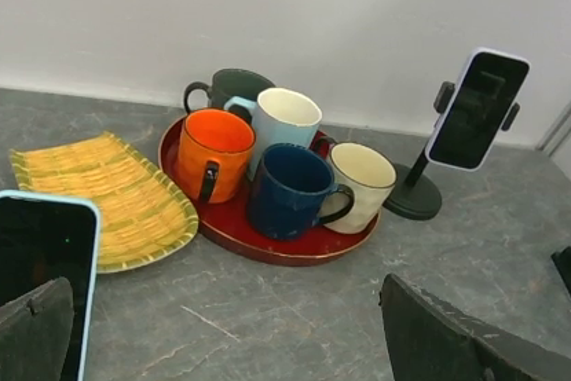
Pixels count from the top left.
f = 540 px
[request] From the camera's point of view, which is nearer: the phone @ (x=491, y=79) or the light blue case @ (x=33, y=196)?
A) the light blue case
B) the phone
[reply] A
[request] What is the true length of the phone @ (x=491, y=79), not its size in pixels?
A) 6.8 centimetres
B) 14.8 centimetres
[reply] B
